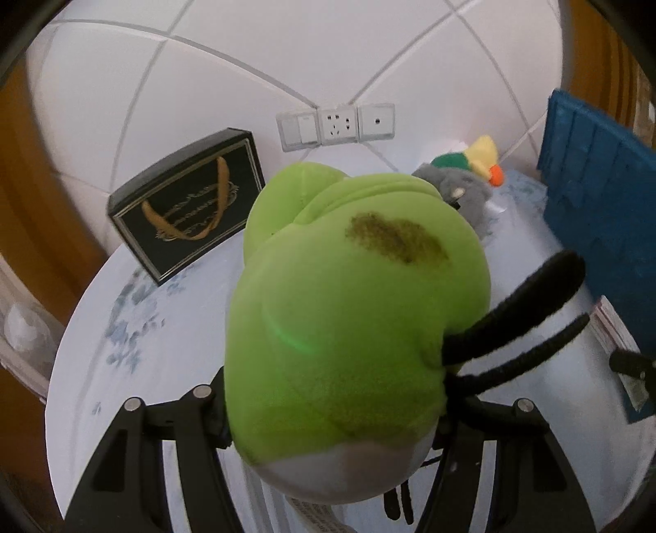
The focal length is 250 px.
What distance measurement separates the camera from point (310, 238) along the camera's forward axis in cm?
6.8

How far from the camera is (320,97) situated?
0.418 m

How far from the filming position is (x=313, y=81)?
39.1 centimetres

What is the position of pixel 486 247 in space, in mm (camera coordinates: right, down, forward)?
(275, -49, 372)

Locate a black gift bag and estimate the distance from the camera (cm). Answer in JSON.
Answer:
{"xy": [188, 205], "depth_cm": 36.1}

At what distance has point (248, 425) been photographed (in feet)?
0.205

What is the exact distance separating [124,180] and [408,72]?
70.0 cm

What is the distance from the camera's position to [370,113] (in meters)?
0.450

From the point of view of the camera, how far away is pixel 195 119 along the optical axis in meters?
0.398

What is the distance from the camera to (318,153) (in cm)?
50.9

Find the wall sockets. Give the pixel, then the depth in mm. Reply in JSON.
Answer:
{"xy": [335, 125], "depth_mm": 464}

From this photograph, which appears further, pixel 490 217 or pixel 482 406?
pixel 490 217

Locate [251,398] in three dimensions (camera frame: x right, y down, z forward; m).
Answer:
(-0.021, 0.034, 0.063)

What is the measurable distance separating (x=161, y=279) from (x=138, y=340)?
0.124 meters

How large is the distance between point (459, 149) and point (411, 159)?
0.135 m

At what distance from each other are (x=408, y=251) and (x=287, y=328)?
35 millimetres

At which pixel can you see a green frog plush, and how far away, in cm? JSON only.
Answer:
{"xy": [352, 312], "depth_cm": 5.8}

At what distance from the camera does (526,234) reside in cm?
38.4

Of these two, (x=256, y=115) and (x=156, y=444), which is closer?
(x=156, y=444)

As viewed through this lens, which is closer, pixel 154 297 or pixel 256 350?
pixel 256 350
